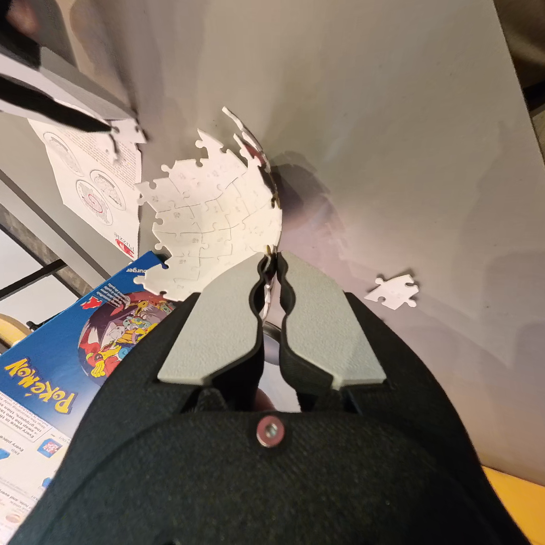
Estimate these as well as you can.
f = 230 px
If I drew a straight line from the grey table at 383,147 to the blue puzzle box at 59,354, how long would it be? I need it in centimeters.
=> Around 34.6 cm, point to point.
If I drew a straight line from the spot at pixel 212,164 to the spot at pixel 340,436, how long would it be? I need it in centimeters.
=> Around 18.1 cm, point to point.
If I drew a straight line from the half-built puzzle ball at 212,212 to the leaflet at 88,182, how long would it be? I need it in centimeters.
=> Around 21.4 cm, point to point.
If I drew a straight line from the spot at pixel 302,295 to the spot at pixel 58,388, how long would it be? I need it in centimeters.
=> Around 29.9 cm, point to point.
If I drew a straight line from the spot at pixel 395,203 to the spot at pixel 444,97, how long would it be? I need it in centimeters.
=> Around 5.2 cm, point to point.
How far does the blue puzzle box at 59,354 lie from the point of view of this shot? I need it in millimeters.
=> It's roughly 241 mm from the lens.
